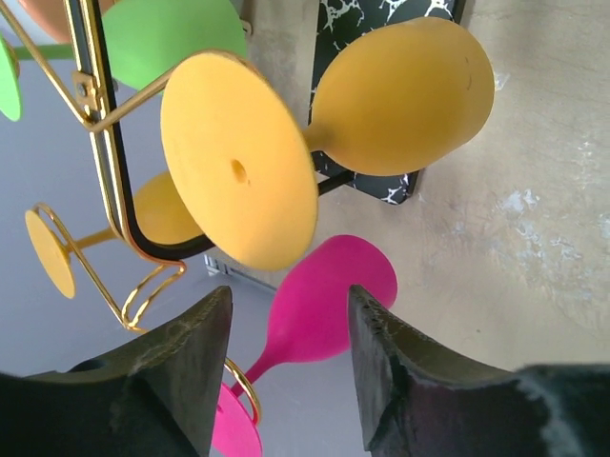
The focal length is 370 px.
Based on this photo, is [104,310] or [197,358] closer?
[197,358]

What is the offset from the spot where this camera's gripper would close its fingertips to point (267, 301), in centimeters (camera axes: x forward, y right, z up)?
(55.3, -7.2, -10.7)

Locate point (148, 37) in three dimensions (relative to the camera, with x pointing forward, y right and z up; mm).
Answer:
(258, -114, 137)

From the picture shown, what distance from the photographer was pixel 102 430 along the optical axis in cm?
5.3

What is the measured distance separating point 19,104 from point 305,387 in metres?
0.45

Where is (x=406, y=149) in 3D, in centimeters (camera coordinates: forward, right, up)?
(17.5, 4.6, 3.9)

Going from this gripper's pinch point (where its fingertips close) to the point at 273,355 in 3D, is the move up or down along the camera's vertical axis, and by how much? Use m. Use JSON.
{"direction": "down", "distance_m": 0.056}

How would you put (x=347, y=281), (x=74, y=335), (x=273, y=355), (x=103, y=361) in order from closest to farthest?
(x=103, y=361)
(x=273, y=355)
(x=347, y=281)
(x=74, y=335)

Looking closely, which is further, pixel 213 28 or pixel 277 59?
pixel 277 59

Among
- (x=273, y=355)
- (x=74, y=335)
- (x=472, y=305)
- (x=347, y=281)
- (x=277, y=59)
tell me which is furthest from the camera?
(x=74, y=335)

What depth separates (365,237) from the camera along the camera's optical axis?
474 millimetres

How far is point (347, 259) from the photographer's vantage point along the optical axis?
292 millimetres

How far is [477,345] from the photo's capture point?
42.8cm

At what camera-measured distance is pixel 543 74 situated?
291 mm

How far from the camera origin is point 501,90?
1.028ft

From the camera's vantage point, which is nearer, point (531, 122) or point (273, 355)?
point (273, 355)

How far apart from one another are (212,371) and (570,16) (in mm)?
336

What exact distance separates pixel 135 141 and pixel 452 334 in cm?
57.2

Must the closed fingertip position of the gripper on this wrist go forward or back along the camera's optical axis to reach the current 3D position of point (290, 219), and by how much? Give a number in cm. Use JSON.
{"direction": "back", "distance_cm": 3.1}

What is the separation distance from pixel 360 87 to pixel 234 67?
7.2 cm

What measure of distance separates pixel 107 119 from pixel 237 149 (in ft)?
0.30

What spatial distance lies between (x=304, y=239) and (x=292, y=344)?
0.501 feet

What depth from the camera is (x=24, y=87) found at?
0.50 meters

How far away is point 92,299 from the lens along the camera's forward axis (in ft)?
2.07

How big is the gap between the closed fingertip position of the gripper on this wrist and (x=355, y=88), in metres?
0.09

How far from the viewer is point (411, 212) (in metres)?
0.42

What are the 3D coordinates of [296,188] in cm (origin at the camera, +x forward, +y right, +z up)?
(10.9, -0.4, 1.3)
